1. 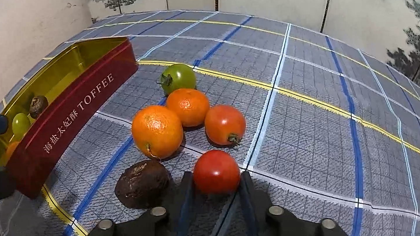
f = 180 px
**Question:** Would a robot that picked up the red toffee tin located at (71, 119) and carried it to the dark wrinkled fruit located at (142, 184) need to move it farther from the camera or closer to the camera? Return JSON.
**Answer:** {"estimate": "closer"}

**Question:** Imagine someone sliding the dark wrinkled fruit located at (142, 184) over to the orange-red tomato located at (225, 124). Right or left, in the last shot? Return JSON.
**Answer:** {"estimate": "right"}

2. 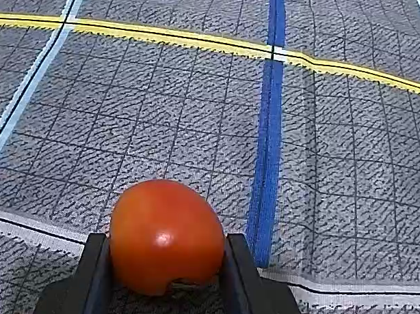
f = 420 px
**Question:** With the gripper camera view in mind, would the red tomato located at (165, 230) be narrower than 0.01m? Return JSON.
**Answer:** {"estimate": false}

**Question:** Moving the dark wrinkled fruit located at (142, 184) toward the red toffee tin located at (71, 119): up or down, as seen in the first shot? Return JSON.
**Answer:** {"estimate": "up"}

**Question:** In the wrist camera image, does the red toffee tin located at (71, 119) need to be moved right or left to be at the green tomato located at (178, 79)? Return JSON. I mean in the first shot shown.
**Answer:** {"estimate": "right"}

